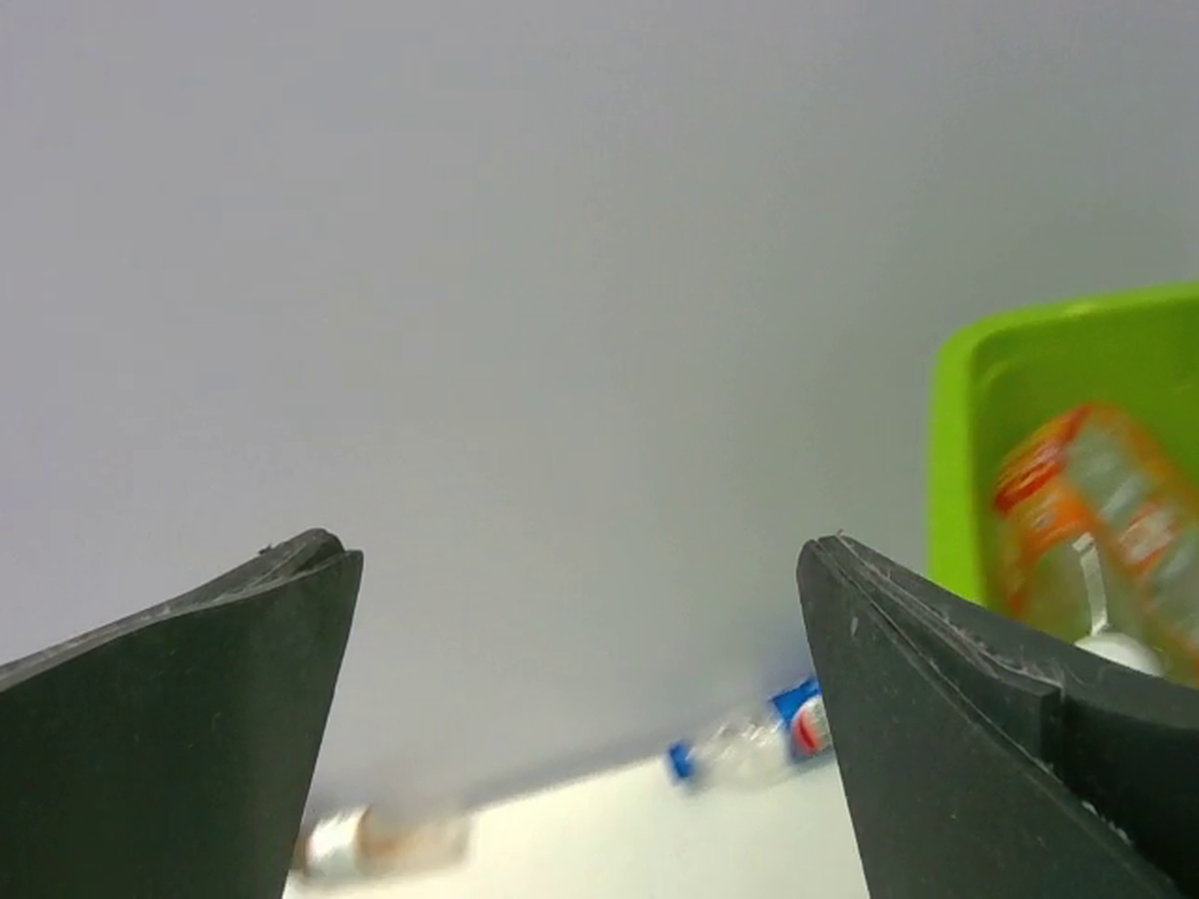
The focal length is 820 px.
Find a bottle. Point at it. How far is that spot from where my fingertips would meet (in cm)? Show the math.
Where the fingertips would meet: at (575, 548), depth ≈ 14.9 cm
Bottle: at (765, 738), depth ≈ 66.5 cm
Ahead = object depth − fingertip depth = 66.5 − 14.9 = 51.6 cm
Right of the fingertips ≈ 14.5 cm
Down from the fingertips ≈ 22.0 cm
Total distance = √(ahead² + right² + down²) = √(51.6² + 14.5² + 22.0²) = 57.9 cm
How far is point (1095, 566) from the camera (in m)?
0.348
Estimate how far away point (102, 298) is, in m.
0.489
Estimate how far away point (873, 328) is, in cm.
54.1
